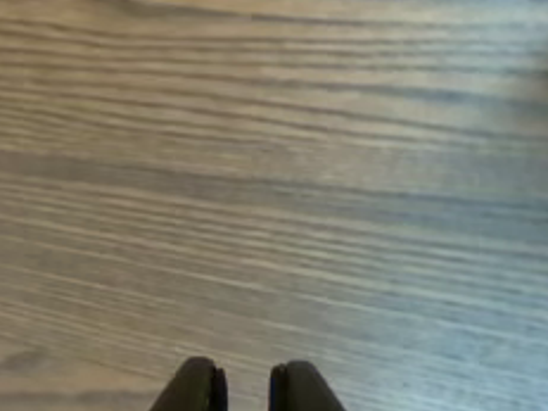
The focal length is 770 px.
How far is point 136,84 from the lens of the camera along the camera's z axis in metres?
0.286

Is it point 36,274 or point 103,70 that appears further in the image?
point 36,274

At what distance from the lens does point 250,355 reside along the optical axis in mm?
300

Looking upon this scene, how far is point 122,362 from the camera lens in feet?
1.080

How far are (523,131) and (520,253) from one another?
0.039 meters

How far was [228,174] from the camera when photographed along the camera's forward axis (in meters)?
0.281

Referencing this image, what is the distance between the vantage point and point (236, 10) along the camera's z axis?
0.854 feet

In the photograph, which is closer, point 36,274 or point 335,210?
point 335,210

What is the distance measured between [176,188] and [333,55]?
0.082 m

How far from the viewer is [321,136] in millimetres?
261

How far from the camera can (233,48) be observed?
26.5 centimetres

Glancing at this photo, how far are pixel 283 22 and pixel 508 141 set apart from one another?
82mm

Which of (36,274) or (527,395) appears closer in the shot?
(527,395)

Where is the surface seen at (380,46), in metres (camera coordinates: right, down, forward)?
(0.034, -0.051, 0.244)

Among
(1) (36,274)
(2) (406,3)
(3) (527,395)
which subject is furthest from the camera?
(1) (36,274)

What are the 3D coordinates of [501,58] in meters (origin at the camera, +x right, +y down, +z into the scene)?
(0.068, -0.044, 0.230)

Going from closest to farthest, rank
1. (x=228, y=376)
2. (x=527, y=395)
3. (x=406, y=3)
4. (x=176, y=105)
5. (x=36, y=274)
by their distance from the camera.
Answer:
(x=406, y=3), (x=527, y=395), (x=176, y=105), (x=228, y=376), (x=36, y=274)

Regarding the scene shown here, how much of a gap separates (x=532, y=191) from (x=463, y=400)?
0.077 m

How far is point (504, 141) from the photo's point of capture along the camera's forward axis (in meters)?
0.237

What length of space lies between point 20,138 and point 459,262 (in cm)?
18.3

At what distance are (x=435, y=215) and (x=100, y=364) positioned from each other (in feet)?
0.535

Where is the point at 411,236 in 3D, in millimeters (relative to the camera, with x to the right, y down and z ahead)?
(45, 10, 259)

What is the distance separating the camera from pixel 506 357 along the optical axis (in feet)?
0.848
